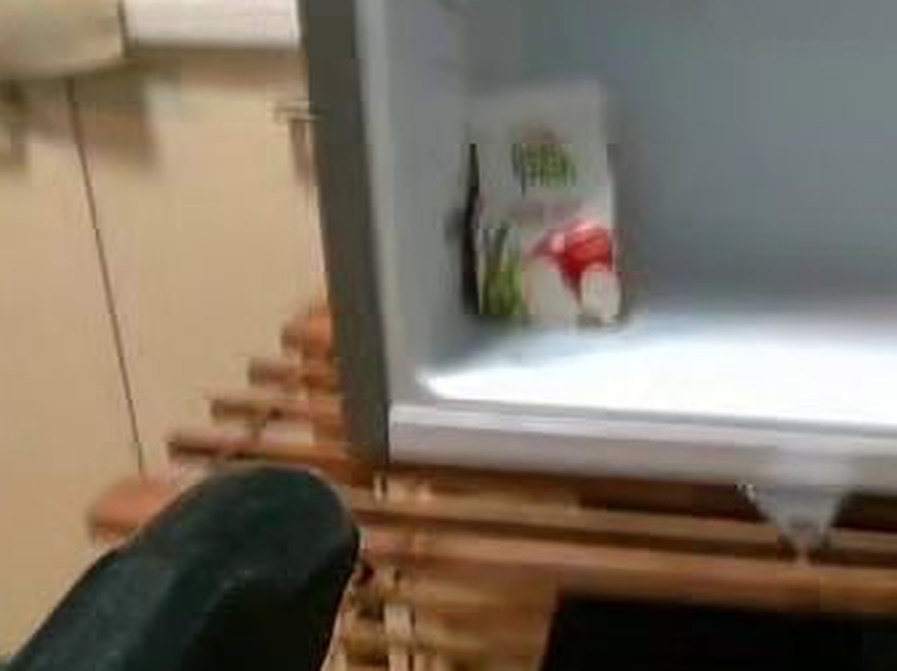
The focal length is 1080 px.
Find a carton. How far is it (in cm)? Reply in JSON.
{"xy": [544, 203], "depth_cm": 52.7}
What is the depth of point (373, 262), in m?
0.452
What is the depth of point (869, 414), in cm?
46.7
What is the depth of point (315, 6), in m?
0.405
